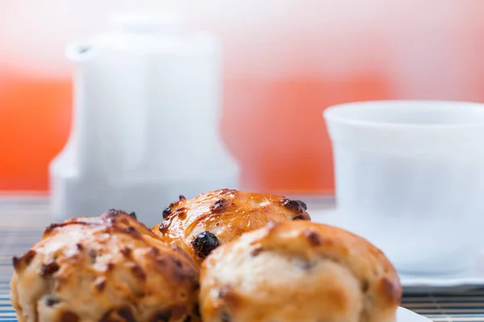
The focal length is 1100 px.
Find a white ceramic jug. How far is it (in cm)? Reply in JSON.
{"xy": [142, 120], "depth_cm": 81.7}
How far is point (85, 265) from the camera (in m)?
0.496
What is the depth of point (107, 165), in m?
0.814
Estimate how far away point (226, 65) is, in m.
1.059
